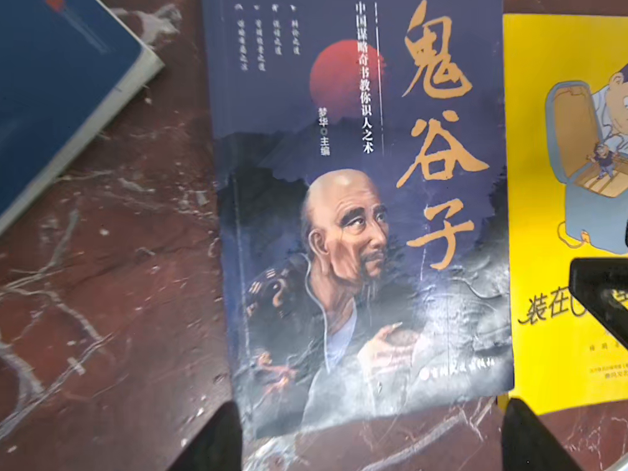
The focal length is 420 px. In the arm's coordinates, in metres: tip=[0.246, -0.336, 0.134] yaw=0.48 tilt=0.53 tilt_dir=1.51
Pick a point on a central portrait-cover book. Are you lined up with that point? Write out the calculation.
Central portrait-cover book: pixel (357, 197)
Where the gripper would land: (303, 284)
Error right in the image ≈ 0.027 m
Error up in the image ≈ 0.040 m
Image right, in the arm's axes = (cos(yaw), sin(yaw)) = (cos(0.48), sin(0.48)) = (0.887, 0.462)
Image up, in the arm's axes = (-sin(yaw), cos(yaw)) = (-0.462, 0.887)
Move = error right × image right + error up × image up = 0.027 × (0.887, 0.462) + 0.040 × (-0.462, 0.887) = (0.005, 0.048) m
Goal = tip + move = (0.246, -0.336) + (0.005, 0.048) = (0.251, -0.288) m
Distance to move = √(0.005² + 0.048²) = 0.048 m
Lined up (within 0.02 m)? 0.048 ≥ 0.02, so no
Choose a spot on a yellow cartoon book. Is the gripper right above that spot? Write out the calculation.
Yellow cartoon book: pixel (609, 171)
Where the gripper would land: (303, 284)
Error right in the image ≈ 0.183 m
Error up in the image ≈ 0.052 m
Image right, in the arm's axes = (cos(yaw), sin(yaw)) = (cos(0.48), sin(0.48)) = (0.887, 0.462)
Image up, in the arm's axes = (-sin(yaw), cos(yaw)) = (-0.462, 0.887)
Move = error right × image right + error up × image up = 0.183 × (0.887, 0.462) + 0.052 × (-0.462, 0.887) = (0.138, 0.131) m
Goal = tip + move = (0.246, -0.336) + (0.138, 0.131) = (0.384, -0.205) m
Distance to move = √(0.138² + 0.131²) = 0.190 m
Lined up (within 0.02 m)? 0.190 ≥ 0.02, so no
